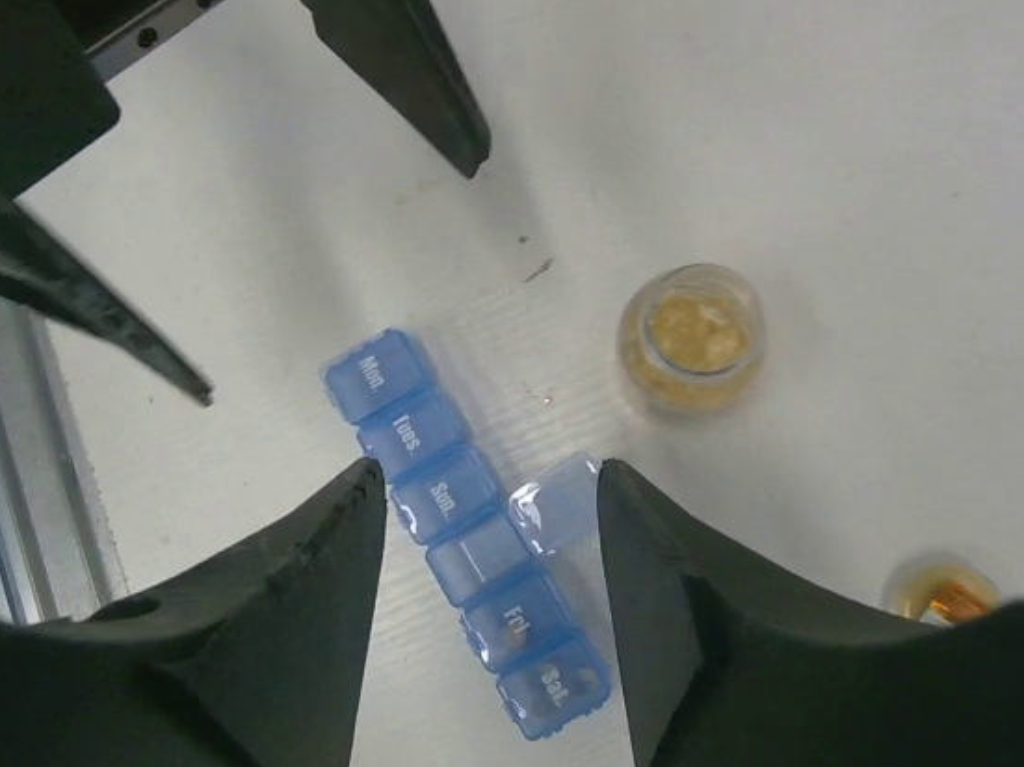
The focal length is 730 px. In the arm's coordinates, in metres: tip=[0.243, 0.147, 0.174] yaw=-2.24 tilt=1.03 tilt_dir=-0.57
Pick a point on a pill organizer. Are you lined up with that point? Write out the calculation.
Pill organizer: at (485, 541)
Spot straight below the gripper: (553, 482)
Gap right in the image ≈ -0.028 m
Gap up in the image ≈ -0.023 m
Image right, in the arm's axes = (cos(yaw), sin(yaw)) = (cos(-2.24), sin(-2.24)) = (-0.620, -0.784)
Image up, in the arm's axes = (-sin(yaw), cos(yaw)) = (0.784, -0.620)
Move = gap right × image right + gap up × image up = -0.028 × (-0.620, -0.784) + (-0.023) × (0.784, -0.620) = (-0.001, 0.036) m
Goal = tip + move = (0.243, 0.147) + (-0.001, 0.036) = (0.242, 0.183) m
Length of the move = √((-0.001)² + 0.036²) = 0.036 m
Lined up (within 0.02 m)? 0.036 ≥ 0.02, so no
